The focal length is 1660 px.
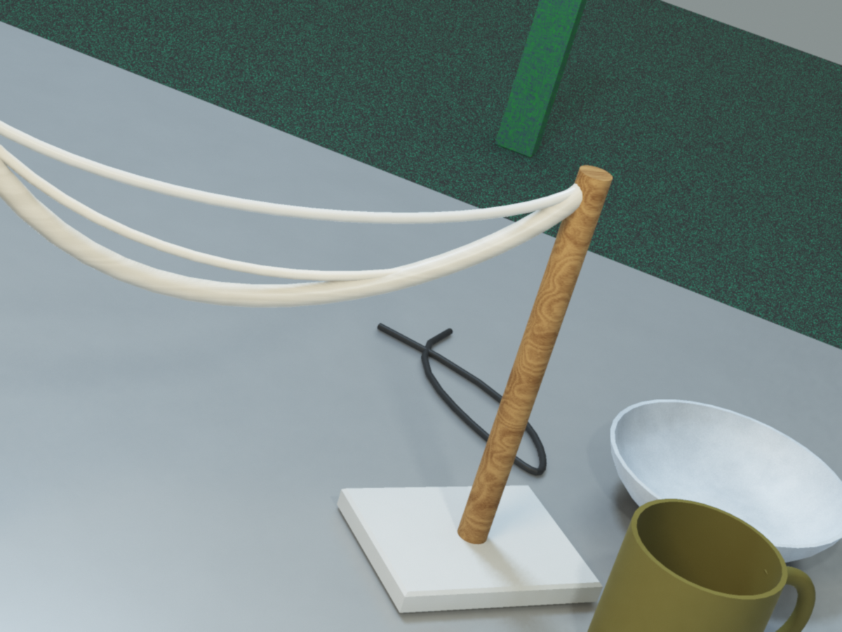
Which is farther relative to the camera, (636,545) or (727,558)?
(727,558)

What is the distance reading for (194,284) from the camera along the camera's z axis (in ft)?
2.63

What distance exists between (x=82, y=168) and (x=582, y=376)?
559mm

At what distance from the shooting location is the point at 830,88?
5.14 m

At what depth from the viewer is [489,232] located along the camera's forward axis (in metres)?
1.42

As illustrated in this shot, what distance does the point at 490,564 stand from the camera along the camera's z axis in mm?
950

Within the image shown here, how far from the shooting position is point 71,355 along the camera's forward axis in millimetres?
1057

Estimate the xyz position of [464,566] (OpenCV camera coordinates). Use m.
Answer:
(0.024, 0.142, 0.941)

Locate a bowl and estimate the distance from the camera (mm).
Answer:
[730,471], 1135 mm

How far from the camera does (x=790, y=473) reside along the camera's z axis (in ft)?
3.69

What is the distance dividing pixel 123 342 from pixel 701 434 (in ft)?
1.30

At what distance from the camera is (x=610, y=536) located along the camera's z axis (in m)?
1.04

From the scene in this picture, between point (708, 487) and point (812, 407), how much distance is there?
0.20 m

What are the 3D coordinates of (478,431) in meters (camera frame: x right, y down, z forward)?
(0.039, 0.077, 1.104)

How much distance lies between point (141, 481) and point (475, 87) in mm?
3340

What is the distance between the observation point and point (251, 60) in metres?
3.94

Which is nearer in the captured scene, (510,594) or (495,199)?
(510,594)

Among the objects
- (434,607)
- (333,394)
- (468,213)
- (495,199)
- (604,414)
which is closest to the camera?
(468,213)
